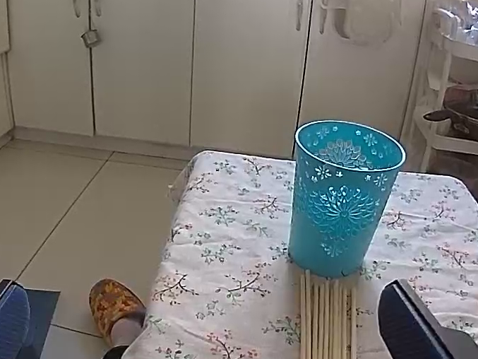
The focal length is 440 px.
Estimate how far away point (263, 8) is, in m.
1.293
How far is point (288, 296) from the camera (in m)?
0.471
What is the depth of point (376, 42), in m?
1.183
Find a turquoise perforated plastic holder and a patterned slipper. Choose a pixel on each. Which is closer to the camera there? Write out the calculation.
Turquoise perforated plastic holder: pixel (327, 185), depth ~ 44.4 cm
Patterned slipper: pixel (111, 300), depth ~ 93.7 cm
Compare the depths: 44.4 < 93.7
Answer: turquoise perforated plastic holder
